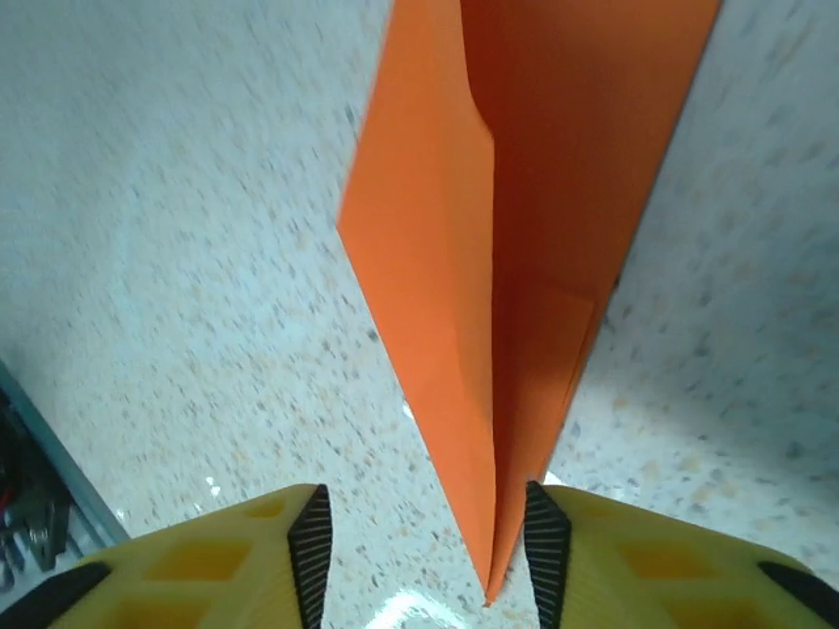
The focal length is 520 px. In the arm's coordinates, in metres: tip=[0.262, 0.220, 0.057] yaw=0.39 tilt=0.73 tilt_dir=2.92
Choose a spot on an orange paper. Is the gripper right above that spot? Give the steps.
Orange paper: pixel (490, 215)
Spot straight below the gripper: (548, 438)
Offset right in the picture: about -0.017 m
Offset up in the picture: about 0.060 m
Picture right, in the arm's axes = (cos(yaw), sin(yaw)) = (cos(0.39), sin(0.39)) = (0.925, 0.380)
Picture up, in the arm's axes = (-sin(yaw), cos(yaw)) = (-0.380, 0.925)
Move = offset right * picture right + offset up * picture up = -0.017 * (0.925, 0.380) + 0.060 * (-0.380, 0.925) = (-0.039, 0.049) m
Goal = tip + move = (0.262, 0.220) + (-0.039, 0.049) = (0.223, 0.269) m
Length of the move = sqrt((-0.039)^2 + 0.049^2) = 0.063 m
Lined up (within 0.02 m)? 0.063 >= 0.02, so no
